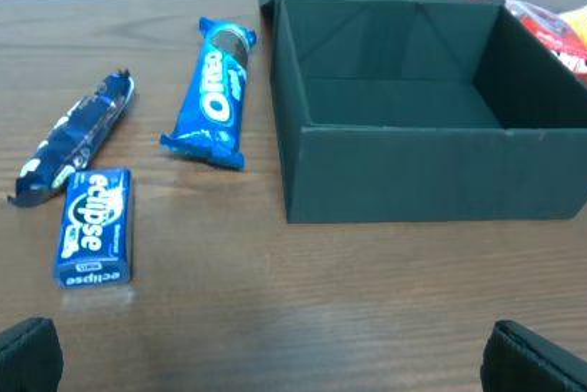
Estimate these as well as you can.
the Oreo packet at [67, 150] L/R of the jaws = Left
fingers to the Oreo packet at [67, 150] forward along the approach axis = 21.6 centimetres
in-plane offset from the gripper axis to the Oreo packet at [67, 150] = 13.5 centimetres to the left / 4.5 centimetres down
